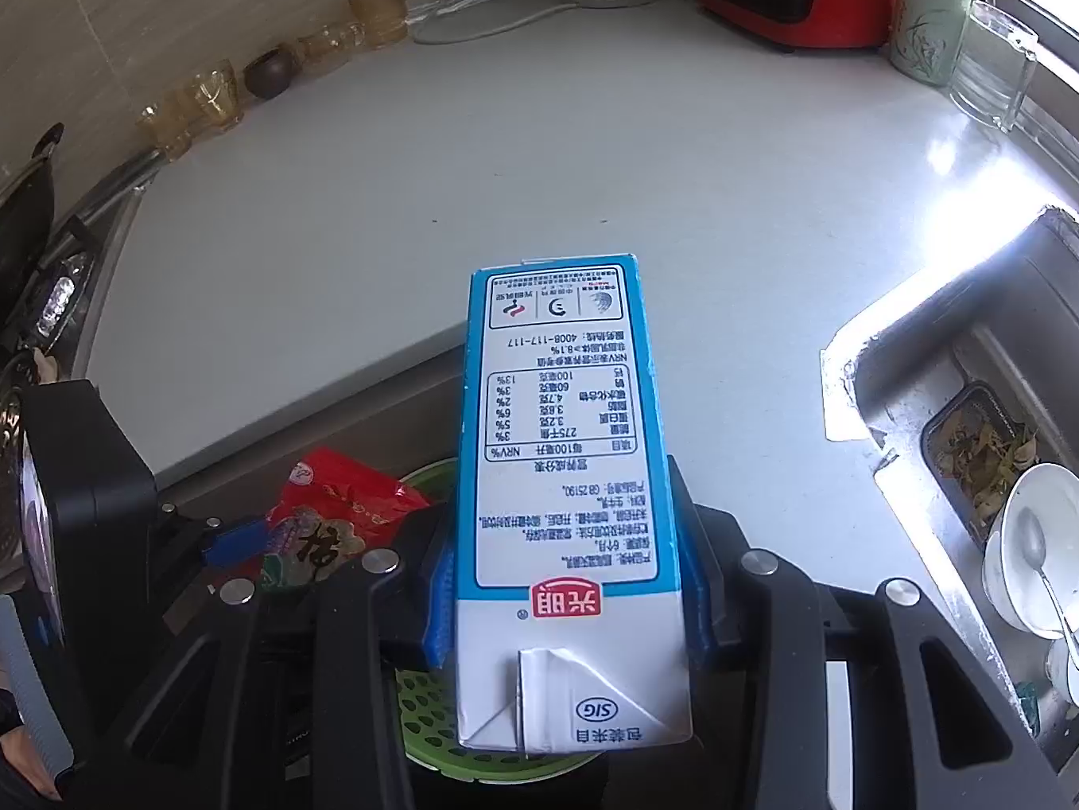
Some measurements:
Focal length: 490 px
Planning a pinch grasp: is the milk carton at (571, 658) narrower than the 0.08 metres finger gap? yes
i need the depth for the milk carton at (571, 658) Roughly 70 millimetres from the viewpoint.
